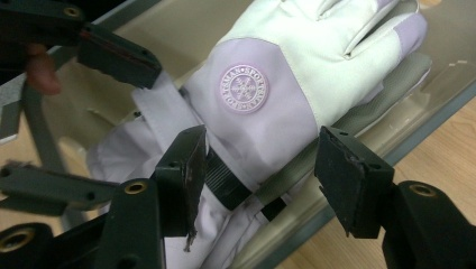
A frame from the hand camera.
sensor-to-round embroidered snowflake badge distance = 0.141 metres.
the round embroidered snowflake badge grip opening = 0.028 metres.
